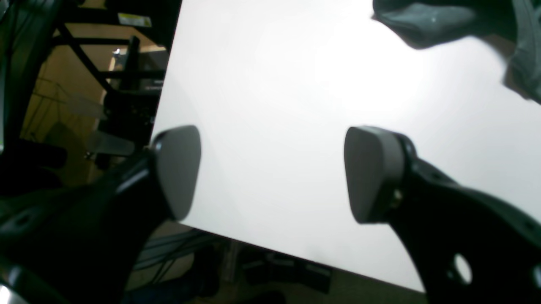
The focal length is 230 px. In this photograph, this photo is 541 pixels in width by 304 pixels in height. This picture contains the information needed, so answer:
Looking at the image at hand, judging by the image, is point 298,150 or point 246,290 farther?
point 246,290

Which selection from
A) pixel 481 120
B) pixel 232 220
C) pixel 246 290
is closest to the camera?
pixel 481 120

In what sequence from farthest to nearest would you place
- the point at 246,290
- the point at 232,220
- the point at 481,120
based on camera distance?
the point at 246,290 → the point at 232,220 → the point at 481,120

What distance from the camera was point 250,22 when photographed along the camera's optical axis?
297 mm

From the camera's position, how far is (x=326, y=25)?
9.93 inches

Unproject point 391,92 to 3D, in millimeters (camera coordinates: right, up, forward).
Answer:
(108, 57, 211)

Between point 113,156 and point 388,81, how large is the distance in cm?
110.7

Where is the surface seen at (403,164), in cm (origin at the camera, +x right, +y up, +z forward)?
(3.9, -0.3, 7.0)

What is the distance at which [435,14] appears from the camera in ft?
0.66

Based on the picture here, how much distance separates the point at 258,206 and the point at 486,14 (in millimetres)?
267

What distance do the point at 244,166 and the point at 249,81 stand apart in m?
0.10

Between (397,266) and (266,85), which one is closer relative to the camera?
(397,266)

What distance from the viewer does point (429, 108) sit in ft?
0.65

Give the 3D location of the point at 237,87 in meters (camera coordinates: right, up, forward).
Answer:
(-0.046, 0.083, 0.284)

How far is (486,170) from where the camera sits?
0.17 m

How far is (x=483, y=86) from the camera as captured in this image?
184 mm

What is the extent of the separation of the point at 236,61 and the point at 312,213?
0.21 metres

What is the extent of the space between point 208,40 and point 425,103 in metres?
0.28

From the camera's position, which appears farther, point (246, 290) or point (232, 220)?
point (246, 290)

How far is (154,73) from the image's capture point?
837 mm

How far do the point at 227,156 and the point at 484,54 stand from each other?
0.26 m

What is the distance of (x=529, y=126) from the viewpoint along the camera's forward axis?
168mm

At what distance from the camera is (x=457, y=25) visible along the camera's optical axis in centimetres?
19.8
